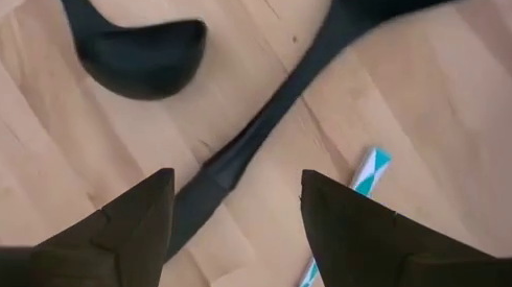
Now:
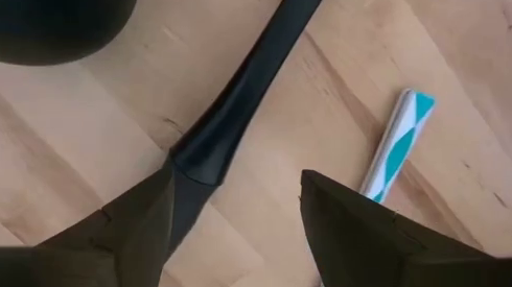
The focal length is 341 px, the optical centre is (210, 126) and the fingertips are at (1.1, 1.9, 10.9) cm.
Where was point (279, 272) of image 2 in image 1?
[269, 267]
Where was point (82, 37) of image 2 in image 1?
[162, 89]
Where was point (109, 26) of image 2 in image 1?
[178, 85]
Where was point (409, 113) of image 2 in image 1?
[370, 164]
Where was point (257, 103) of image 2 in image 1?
[263, 139]
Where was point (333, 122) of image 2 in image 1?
[318, 163]
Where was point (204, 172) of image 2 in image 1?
[222, 179]
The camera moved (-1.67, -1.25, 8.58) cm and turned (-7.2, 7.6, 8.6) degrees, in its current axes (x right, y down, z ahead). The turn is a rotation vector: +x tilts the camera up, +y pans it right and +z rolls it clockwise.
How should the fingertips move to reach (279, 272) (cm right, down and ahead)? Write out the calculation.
Match in image 1: (269, 267)
Lens distortion: small
Without the rotation = (269, 267) rotated by (7.2, -7.6, -8.6) degrees = (238, 211)
Parallax in y = 211 − 272 = -61 px
Pixels from centre = 211 − 126 = 85 px
Depth = (focal length × move down − pixels from centre × move ahead) ÷ parallax = (341 × (-1.25) − 85 × 8.58) ÷ (-61) = (-426.25 − 729.3) ÷ (-61) = -1155.55 ÷ (-61) = 18.9 cm
Right of the camera ≈ 3.9 cm
Down from the camera ≈ 8.3 cm
From the fingertips = (right, down, depth) − fingertips = (3.9, 8.3, 18.9) − (1.1, 1.9, 10.9) = (2.8, 6.4, 8.0) cm
Would closing now pinch that exact spot? no
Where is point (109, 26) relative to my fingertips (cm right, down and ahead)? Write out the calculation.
Match in image 1: (178, 85)
Lens distortion: small
Without the rotation = (178, 85) rotated by (7.2, -7.6, -8.6) degrees = (121, 48)
Parallax in y = 48 − 26 = 22 px
Pixels from centre = 48 − 126 = -78 px
Depth = (focal length × move down − pixels from centre × move ahead) ÷ parallax = (341 × (-1.25) − (-78) × 8.58) ÷ 22 = (-426.25 − (-669.24)) ÷ 22 = 242.99 ÷ 22 = 11.0 cm
Right of the camera = (x − centre x) × depth ÷ focal length = (109 − 210) × 11.0 ÷ 341 = -3.3 cm
Down from the camera = (y − centre y) × depth ÷ focal length = (26 − 126) × 11.0 ÷ 341 = -3.2 cm
From the fingertips = (right, down, depth) − fingertips = (-3.3, -3.2, 11.0) − (1.1, 1.9, 10.9) = (-4.4, -5.1, 0.1) cm
Would closing now pinch that exact spot? no
